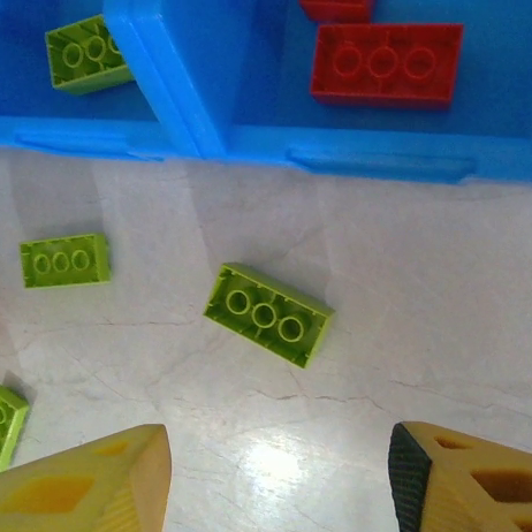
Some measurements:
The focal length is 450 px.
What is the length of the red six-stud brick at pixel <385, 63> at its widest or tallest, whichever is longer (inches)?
It's 2.5 inches long.
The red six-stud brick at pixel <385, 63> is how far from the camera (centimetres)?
The red six-stud brick at pixel <385, 63> sits about 20.5 centimetres away.
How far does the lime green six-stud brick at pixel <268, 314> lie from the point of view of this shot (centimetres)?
Around 24.5 centimetres.
